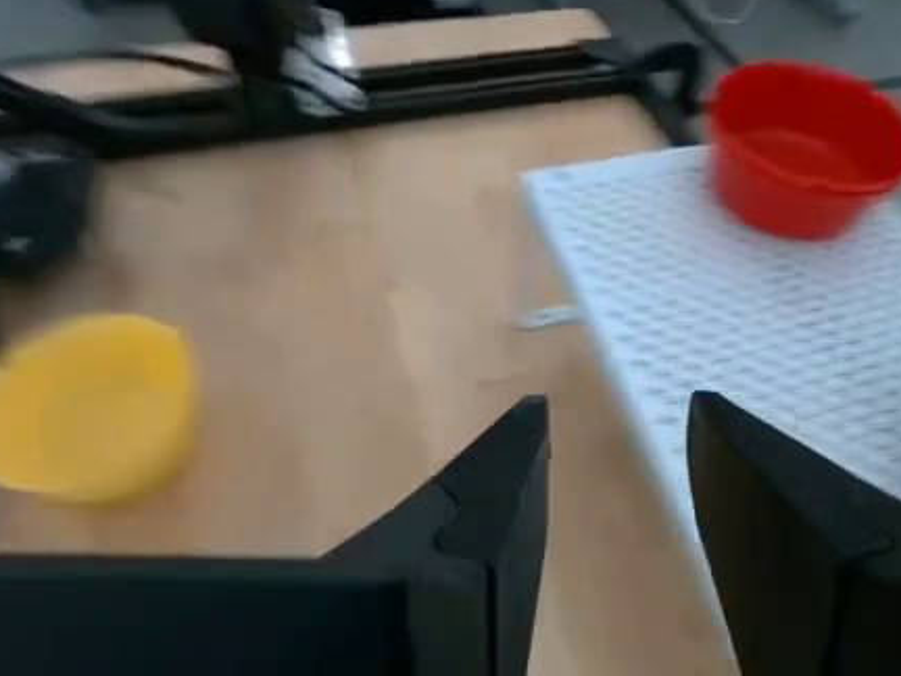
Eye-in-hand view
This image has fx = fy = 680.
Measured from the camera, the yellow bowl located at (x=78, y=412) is 421 mm away.
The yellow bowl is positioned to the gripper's left.
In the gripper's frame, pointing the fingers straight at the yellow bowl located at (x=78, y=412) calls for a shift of 307 mm to the left and 155 mm down.
